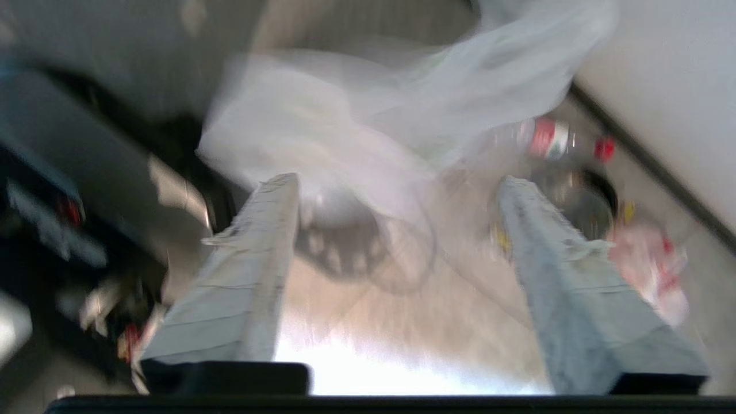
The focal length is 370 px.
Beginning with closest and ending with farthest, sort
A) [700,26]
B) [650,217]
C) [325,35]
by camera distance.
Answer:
[700,26]
[325,35]
[650,217]

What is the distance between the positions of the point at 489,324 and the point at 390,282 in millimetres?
217

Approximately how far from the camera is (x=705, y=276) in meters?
0.711

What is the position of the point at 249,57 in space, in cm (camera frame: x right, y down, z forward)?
(-20.3, -25.6, 62.6)

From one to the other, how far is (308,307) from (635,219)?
0.639 meters

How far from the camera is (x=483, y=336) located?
742 mm

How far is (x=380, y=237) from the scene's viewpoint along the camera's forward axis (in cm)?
69.6

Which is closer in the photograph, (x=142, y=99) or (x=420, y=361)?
(x=142, y=99)

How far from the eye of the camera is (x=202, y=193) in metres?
0.481

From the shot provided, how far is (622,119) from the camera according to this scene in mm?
641

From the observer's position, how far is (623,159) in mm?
660

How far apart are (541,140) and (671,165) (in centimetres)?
24.3

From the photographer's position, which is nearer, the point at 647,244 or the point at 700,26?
the point at 700,26

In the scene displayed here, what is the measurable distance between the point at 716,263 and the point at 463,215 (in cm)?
49.9

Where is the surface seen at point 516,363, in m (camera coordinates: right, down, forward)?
(0.300, 0.316, 0.756)

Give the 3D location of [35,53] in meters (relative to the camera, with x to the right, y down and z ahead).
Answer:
(-0.565, -0.263, 0.625)

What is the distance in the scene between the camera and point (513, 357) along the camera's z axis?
75.3 cm

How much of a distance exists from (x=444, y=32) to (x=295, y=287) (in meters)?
0.530

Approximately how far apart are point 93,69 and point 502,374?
3.122 ft

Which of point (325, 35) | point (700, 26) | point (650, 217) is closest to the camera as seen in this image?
point (700, 26)

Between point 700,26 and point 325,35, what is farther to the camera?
point 325,35

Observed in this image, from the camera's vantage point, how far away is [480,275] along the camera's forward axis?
0.713m

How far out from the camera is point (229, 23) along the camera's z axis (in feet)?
2.015
